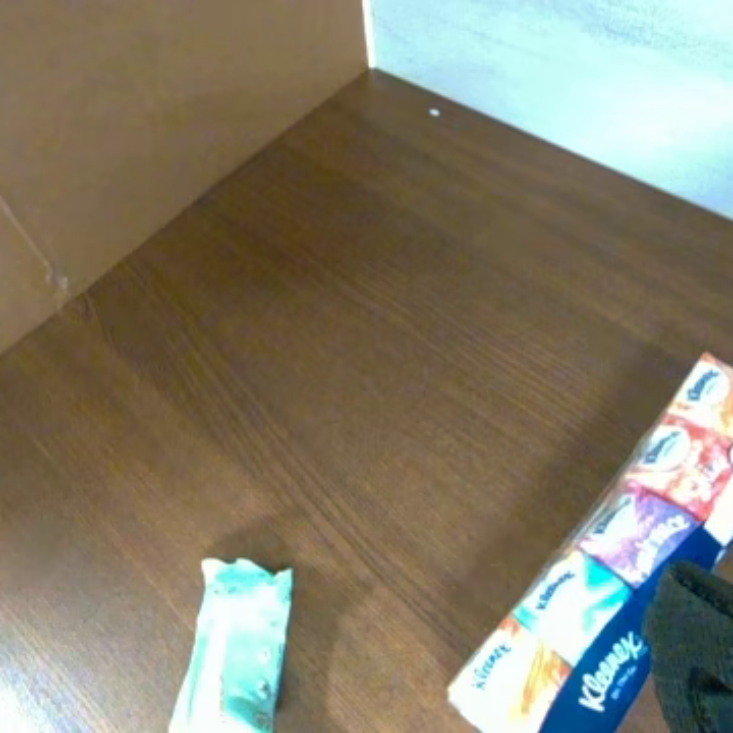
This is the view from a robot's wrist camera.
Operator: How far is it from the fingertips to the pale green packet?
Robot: roughly 32.2 cm
